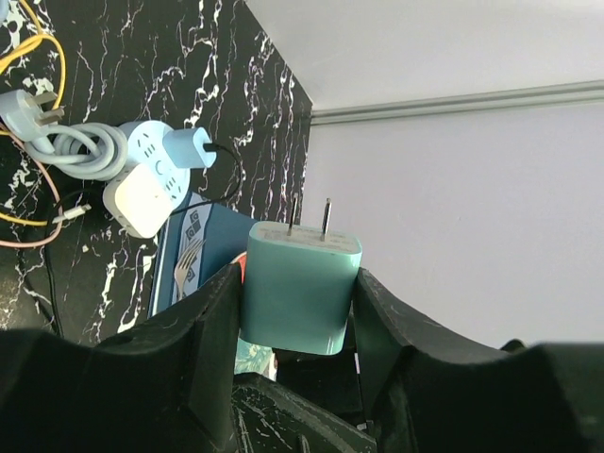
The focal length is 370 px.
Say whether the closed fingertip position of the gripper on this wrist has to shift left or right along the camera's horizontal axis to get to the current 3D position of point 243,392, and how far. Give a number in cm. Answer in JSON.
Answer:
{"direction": "left", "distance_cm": 1.9}

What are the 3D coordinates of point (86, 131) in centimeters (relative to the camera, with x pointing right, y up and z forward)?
(-19.2, 8.7, 32.3)

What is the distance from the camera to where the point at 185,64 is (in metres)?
0.475

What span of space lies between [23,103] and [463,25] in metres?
0.623

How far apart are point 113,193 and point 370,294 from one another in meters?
0.292

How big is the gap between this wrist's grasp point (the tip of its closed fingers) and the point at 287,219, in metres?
0.624

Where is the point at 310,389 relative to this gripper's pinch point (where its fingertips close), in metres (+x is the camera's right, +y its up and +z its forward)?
(0.006, -0.075, 0.067)

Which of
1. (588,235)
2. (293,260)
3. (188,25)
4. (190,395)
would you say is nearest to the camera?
(190,395)

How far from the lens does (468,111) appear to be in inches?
31.58

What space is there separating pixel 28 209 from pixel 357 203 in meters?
0.649

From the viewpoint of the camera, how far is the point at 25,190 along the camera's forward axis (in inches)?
11.83

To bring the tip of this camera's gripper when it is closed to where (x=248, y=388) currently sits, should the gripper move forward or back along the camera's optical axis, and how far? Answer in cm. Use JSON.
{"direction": "back", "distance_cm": 2.3}

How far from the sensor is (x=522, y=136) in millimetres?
751

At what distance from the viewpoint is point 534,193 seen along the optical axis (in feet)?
2.366

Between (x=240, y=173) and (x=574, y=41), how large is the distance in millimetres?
598

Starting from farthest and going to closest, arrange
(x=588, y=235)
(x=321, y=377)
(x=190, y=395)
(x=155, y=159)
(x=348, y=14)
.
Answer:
(x=588, y=235) → (x=348, y=14) → (x=155, y=159) → (x=321, y=377) → (x=190, y=395)

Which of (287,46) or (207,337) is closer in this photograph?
(207,337)

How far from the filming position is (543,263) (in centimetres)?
69.1

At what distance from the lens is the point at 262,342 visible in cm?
13.8

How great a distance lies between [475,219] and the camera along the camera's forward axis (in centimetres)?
75.1

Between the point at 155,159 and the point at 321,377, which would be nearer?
the point at 321,377

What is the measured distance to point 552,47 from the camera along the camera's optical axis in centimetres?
62.7

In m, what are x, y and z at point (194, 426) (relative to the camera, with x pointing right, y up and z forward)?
(-0.022, -0.041, 0.075)

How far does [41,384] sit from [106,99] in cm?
40.6

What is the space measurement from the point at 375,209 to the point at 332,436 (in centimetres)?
72.0

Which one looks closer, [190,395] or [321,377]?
[190,395]

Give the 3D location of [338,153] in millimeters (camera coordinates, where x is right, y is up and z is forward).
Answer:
(85, 186, 894)
